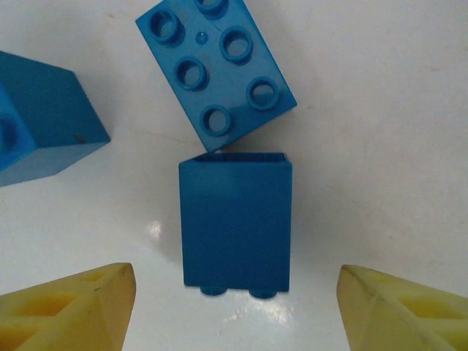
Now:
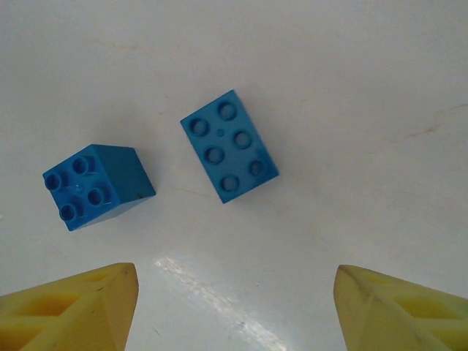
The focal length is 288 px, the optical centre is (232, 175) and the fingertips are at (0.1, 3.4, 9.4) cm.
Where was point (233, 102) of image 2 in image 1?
out of view
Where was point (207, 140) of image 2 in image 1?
[179, 50]
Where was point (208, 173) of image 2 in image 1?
[183, 105]
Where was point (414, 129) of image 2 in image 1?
out of view
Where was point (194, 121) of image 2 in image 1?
[157, 17]
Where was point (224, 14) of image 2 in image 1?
out of view
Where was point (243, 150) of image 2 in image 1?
[239, 65]
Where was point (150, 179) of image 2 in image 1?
[100, 117]
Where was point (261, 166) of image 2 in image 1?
[268, 92]
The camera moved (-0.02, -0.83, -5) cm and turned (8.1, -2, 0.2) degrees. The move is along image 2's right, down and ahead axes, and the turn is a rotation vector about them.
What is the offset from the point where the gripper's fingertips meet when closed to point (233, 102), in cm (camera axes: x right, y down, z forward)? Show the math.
In image 1: out of view, so can't triangulate
Estimated depth ≈ 13.8 cm
Right of the camera = (x - centre x) · depth / focal length = (233 - 232) · 13.8 / 288 = 0.0 cm
Down from the camera = (y - centre y) · depth / focal length = (102 - 175) · 13.8 / 288 = -3.5 cm
Offset = (right, down, depth) - fingertips = (0.0, -3.5, 13.8) - (0.1, 3.4, 9.4) = (-0.1, -6.9, 4.4) cm
Would closing now pinch that exact spot? no
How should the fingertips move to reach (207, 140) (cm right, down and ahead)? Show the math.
In image 1: (179, 50)
Lens distortion: small
With the camera's turn undone = (179, 50) rotated by (-8.1, 2, -0.2) degrees = (191, 97)
Shift in y = 97 - 140 = -43 px
Pixels from centre = 97 - 175 = -78 px
Depth = (focal length · move down - pixels from centre · move ahead) / shift = (288 · (-0.83) - (-78) · (-5)) / (-43) = (-239.04 - 390) / (-43) = -629.04 / (-43) = 14.6 cm
Right of the camera = (x - centre x) · depth / focal length = (207 - 232) · 14.6 / 288 = -1.3 cm
Down from the camera = (y - centre y) · depth / focal length = (140 - 175) · 14.6 / 288 = -1.8 cm
Offset = (right, down, depth) - fingertips = (-1.3, -1.8, 14.6) - (0.1, 3.4, 9.4) = (-1.4, -5.2, 5.2) cm
Would closing now pinch that exact spot? no
